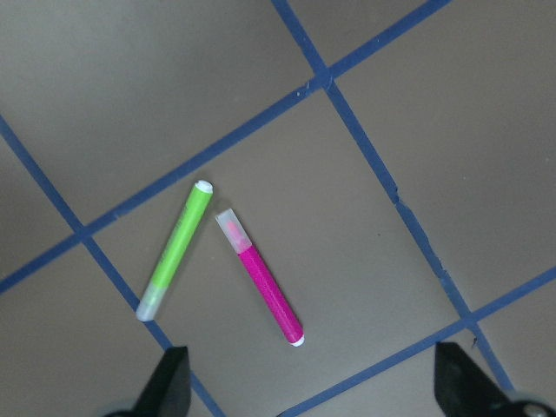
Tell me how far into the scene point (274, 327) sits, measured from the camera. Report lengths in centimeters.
35.3 cm
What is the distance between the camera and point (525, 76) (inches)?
11.9 in
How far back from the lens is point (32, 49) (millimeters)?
313 mm
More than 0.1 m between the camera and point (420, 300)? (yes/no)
Yes
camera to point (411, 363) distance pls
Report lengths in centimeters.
35.5 cm
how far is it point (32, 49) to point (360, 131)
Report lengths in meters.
0.263 m
